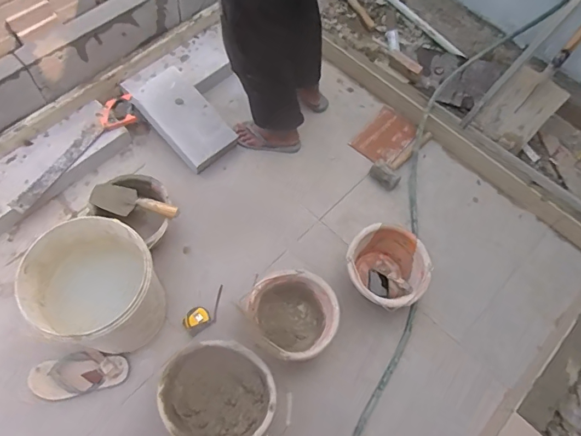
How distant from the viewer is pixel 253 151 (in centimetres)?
159.8

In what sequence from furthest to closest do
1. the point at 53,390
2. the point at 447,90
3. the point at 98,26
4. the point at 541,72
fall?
the point at 447,90
the point at 541,72
the point at 98,26
the point at 53,390

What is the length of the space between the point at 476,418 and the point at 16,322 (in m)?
1.356

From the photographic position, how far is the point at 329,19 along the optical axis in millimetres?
1973

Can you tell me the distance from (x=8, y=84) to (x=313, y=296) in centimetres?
112.1

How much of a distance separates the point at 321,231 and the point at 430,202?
0.439 m

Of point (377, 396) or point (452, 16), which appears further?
point (452, 16)

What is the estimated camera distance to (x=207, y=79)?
1.676 meters

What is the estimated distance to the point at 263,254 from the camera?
56.87 inches

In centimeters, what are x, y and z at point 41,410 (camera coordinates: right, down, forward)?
(-68.2, 52.8, 117.8)

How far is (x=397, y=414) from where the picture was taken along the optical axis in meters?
1.252

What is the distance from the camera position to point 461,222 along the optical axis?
1585mm

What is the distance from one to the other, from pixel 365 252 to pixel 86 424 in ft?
3.175

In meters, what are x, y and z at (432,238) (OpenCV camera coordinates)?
(0.502, 0.073, 1.561)

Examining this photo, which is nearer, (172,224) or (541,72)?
(172,224)

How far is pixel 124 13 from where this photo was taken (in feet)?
4.806

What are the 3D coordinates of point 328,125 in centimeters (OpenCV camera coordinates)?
(14.5, -35.8, 168.7)

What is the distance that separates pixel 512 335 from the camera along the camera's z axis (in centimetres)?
140.4

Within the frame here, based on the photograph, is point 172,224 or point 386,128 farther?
point 386,128

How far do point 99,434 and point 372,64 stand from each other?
1615mm

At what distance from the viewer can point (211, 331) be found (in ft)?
4.323

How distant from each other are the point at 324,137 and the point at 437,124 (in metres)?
0.418

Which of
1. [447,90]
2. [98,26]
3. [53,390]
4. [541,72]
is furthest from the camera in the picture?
[447,90]
